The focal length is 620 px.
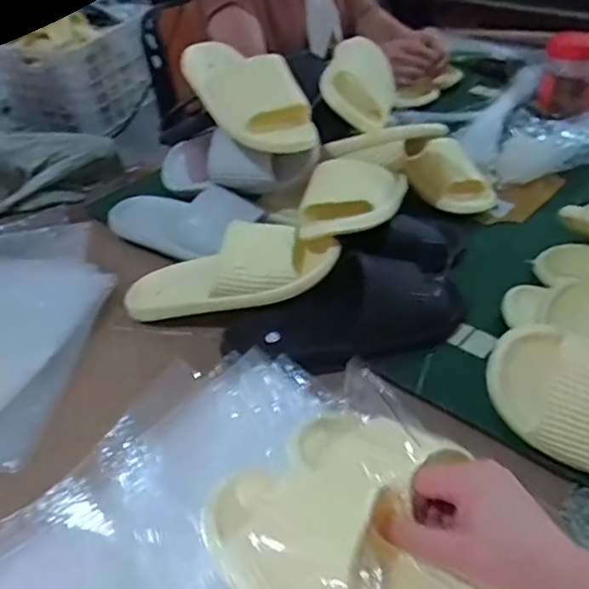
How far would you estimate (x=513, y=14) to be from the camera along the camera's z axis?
4.803 ft

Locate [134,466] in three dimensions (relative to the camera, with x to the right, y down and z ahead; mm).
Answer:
(-136, 146, 524)

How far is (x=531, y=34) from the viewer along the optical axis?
4.534 feet

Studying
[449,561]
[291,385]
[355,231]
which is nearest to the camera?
[449,561]

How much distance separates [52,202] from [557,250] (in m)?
0.761

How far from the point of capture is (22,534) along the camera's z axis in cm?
45.1

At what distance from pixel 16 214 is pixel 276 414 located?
644mm

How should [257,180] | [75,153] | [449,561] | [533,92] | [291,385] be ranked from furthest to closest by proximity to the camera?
[533,92] → [75,153] → [257,180] → [291,385] → [449,561]

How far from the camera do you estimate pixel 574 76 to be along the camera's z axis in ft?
3.478

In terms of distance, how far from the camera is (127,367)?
0.739 metres

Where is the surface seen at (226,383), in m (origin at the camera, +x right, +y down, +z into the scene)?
(-0.063, 0.083, 0.574)

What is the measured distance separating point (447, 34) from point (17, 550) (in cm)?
145.9

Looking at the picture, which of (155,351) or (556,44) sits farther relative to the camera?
(556,44)

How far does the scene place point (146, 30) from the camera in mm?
1487

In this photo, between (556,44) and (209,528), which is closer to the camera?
(209,528)

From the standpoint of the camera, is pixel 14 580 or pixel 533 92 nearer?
pixel 14 580

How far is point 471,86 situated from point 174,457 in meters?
1.049

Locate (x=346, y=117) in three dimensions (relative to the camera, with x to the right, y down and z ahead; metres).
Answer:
(0.068, -0.232, 0.806)

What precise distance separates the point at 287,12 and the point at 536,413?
1.024 meters

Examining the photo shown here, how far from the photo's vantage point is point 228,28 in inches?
47.28

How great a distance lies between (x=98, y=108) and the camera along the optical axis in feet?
9.014

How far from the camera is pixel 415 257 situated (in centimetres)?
72.1

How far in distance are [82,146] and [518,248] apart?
2.286 ft
